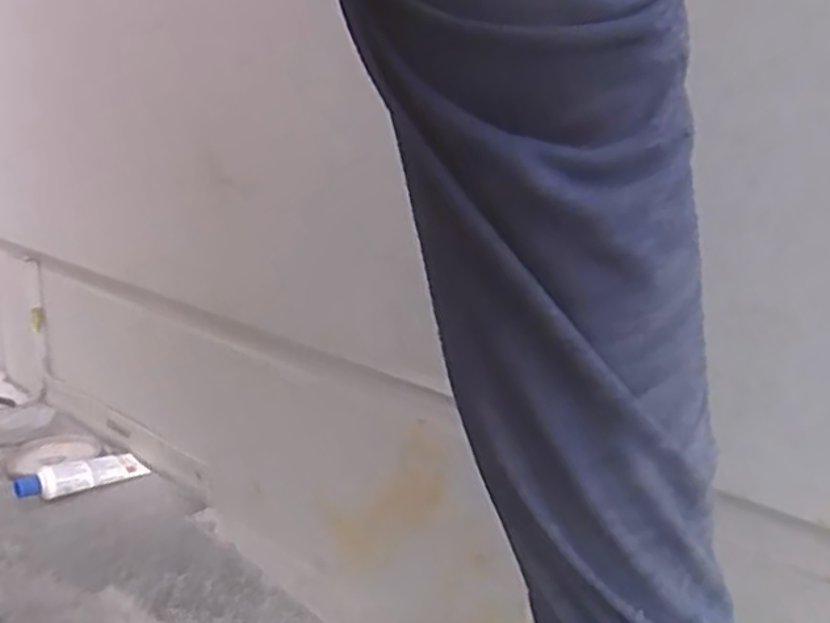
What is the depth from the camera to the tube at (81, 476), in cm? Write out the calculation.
Edge pixels: (13, 492), (138, 459)
True span across the view ≈ 11.7 cm
Apparent span = √((138 − 13)² + (492 − 459)²) = 129 px
Focal length ≈ 840 px
Depth = focal length × true span ÷ apparent span = 840 × 11.7 ÷ 129 = 76.2 cm
